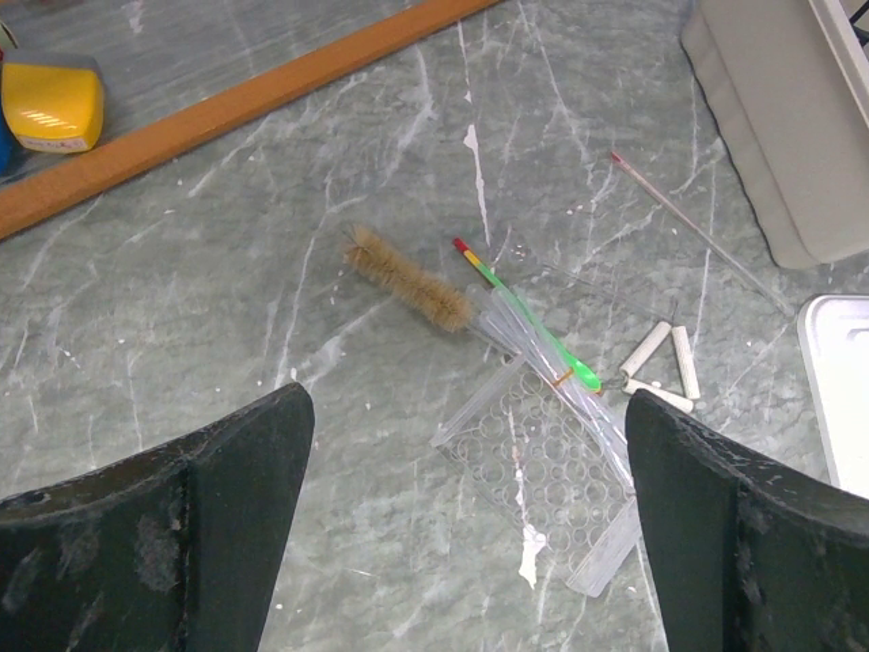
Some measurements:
[request] How far must the arm move sideways so the gripper is aligned with the bristle brush at column 409, row 279? A rough figure will do. Reply in plain English.
[reply] The horizontal offset in the image from the tool tip to the bristle brush at column 409, row 279 is 5 cm to the left.
[request] Give the straight-line distance between the thin rod at column 704, row 235 and the tool tip. A rough figure will do. Reply in plain English.
[reply] Measured from the fingertips, the thin rod at column 704, row 235 is 39 cm away.
[request] The white triangle at column 663, row 368 sideways from the fingers: how far? A rough figure will do. Reply in plain English.
[reply] Seen from the wrist camera, the white triangle at column 663, row 368 is offset from the fingertips by 13 cm to the right.
